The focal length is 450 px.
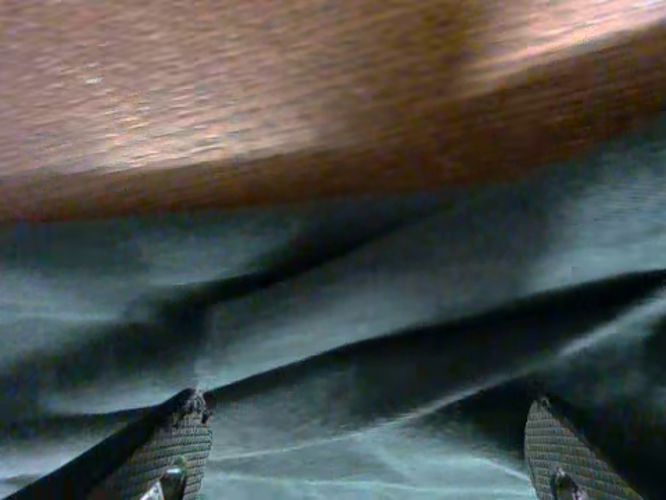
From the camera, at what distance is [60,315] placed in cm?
11.4

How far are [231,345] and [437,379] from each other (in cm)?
4.7

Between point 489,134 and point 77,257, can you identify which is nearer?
point 489,134

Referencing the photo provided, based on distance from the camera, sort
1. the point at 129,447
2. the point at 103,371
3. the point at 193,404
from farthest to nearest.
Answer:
the point at 103,371
the point at 193,404
the point at 129,447

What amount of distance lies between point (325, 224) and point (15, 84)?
0.226 feet

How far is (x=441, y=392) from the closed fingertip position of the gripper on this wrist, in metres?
0.017

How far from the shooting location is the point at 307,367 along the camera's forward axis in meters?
0.106

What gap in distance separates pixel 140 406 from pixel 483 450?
87 millimetres

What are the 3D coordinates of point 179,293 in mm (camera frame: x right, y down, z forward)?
(-34, 10, 103)

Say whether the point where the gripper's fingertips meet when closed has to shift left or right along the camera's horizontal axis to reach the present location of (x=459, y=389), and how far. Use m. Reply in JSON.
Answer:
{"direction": "right", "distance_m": 0.020}

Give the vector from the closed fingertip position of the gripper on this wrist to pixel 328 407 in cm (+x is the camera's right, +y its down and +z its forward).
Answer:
(-0.8, 0.2, 1.1)

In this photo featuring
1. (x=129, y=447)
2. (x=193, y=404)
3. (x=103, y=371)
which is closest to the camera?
(x=129, y=447)

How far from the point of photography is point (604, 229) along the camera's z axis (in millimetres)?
72

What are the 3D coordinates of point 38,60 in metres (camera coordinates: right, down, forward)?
(-0.057, -0.037, 0.091)

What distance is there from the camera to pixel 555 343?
0.282 ft

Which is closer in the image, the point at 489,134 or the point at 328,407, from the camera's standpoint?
the point at 489,134

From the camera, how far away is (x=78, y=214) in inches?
4.42

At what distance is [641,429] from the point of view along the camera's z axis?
0.305 ft

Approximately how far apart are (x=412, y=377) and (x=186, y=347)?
0.054 meters

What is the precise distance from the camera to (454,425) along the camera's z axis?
104 mm

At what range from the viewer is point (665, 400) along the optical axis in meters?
0.089

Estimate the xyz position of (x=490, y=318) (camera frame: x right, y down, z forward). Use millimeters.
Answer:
(32, 14, 89)

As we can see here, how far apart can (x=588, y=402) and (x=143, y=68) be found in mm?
115

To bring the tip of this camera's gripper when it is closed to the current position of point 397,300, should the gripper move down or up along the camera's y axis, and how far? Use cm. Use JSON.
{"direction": "up", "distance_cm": 2.4}

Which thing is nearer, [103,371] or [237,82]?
[237,82]

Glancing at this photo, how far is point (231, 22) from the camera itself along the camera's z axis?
78 millimetres
